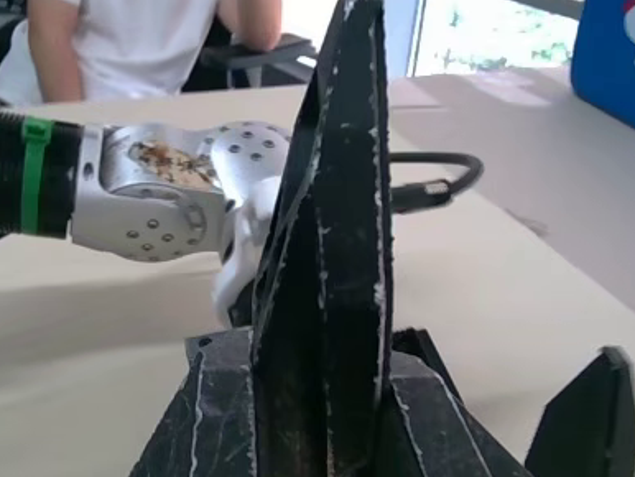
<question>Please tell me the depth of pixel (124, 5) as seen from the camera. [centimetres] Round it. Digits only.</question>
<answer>121</answer>
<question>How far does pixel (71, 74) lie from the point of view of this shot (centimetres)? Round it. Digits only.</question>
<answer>124</answer>
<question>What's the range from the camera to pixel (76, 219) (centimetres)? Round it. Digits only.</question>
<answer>28</answer>
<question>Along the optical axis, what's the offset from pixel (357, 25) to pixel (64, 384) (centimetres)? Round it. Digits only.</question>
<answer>23</answer>
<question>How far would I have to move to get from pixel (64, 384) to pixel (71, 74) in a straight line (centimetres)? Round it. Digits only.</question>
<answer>108</answer>
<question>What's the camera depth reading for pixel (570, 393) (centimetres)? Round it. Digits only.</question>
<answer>15</answer>
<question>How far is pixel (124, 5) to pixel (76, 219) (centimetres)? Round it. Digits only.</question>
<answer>105</answer>
